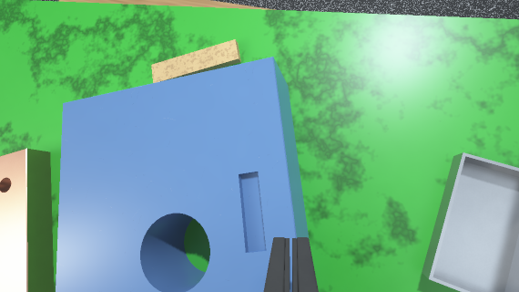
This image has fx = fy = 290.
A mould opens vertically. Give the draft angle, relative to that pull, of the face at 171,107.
90°
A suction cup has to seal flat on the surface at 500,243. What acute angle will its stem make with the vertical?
0°
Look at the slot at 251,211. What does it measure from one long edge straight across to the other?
1.1 cm
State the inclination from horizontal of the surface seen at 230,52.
0°
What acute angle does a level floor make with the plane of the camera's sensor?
19°
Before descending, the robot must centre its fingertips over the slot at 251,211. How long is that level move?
3.0 cm
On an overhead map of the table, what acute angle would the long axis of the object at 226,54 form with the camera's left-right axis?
10°
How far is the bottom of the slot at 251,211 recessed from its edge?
0.4 cm
